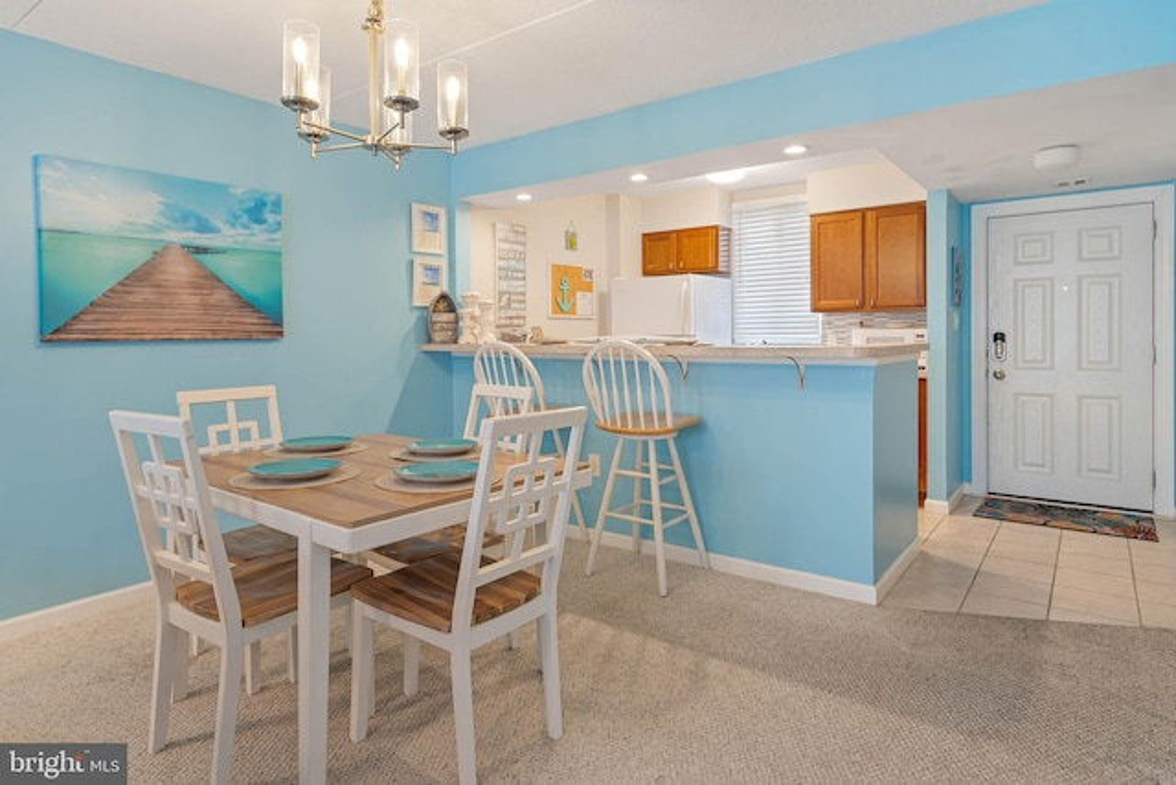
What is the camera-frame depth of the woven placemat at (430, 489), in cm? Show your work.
Opposite edges: (373, 481), (473, 489)
Real size across the line of sight ≈ 26.2 cm
Apparent size = √((473 - 373)² + (489 - 481)²) = 100 px
Focal length ≈ 700 px
Depth = focal length × real size / apparent size = 700 × 26.2 / 100 = 183.4 cm
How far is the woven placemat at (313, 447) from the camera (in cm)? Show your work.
Opposite edges: (278, 445), (360, 445)
Real size across the line of sight ≈ 27.6 cm
Apparent size = 360 - 278 = 82 px
Depth = focal length × real size / apparent size = 700 × 27.6 / 82 = 235.6 cm
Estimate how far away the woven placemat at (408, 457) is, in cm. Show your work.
Opposite edges: (388, 455), (479, 455)
Real size across the line of sight ≈ 29.4 cm
Apparent size = 479 - 388 = 91 px
Depth = focal length × real size / apparent size = 700 × 29.4 / 91 = 226.2 cm
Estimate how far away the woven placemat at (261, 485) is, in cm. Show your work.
Opposite edges: (228, 483), (359, 473)
Real size across the line of sight ≈ 35.5 cm
Apparent size = √((359 - 228)² + (483 - 473)²) = 131 px
Depth = focal length × real size / apparent size = 700 × 35.5 / 131 = 189.7 cm
